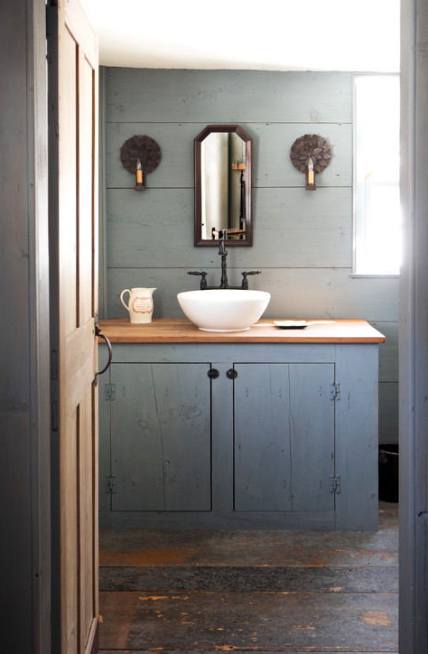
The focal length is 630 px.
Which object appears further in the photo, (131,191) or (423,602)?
(131,191)

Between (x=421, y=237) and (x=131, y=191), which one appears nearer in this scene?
(x=421, y=237)

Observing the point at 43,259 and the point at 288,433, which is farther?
the point at 288,433

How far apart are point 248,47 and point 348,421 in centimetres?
194

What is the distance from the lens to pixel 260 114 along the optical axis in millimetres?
3561

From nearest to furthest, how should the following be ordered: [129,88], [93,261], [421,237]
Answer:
[421,237] < [93,261] < [129,88]

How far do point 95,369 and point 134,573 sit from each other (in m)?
1.10

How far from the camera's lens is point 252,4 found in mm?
2636

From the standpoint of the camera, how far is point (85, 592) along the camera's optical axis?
6.57 feet

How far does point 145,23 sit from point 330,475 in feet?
7.55

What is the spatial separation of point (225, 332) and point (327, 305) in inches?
33.9

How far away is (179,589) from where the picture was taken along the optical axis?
8.60ft

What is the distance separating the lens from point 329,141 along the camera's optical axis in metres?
3.58

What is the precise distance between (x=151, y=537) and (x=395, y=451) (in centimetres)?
145

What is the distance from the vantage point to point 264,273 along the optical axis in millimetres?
3663

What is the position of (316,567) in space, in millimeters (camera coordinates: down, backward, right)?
(1040, -2788, 445)

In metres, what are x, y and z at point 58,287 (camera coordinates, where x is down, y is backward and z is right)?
(-0.10, -1.58, -0.39)

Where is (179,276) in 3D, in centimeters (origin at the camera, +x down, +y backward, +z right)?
(-29, -367, -20)

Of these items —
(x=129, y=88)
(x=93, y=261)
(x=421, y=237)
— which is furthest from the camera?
(x=129, y=88)

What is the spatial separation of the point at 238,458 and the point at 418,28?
2160 millimetres

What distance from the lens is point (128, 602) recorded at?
2528 millimetres

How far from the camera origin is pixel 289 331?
320 centimetres

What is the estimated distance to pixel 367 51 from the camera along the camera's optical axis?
3.22 m
